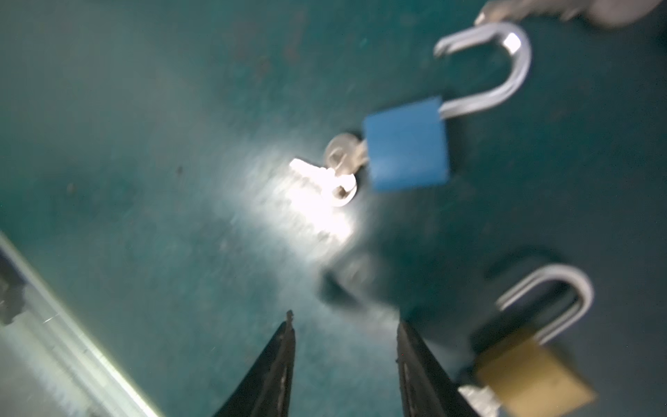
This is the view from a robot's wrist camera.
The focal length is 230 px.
> What lateral offset do the fingertips have to make up to be aligned with the small blue padlock at 406,145? I need it in cm.
2.0 cm to the right
> How much more must the gripper move forward for its fingers to be level with the small blue padlock at 406,145? I need it in cm.
1.2 cm
> Looking at the gripper, is the brass padlock at 530,375 off to its left or its right?
right
> How far is the small blue padlock at 406,145 displaced vertically from the end effector's aim, in the end effector frame? I need it in cm.
6.9 cm up
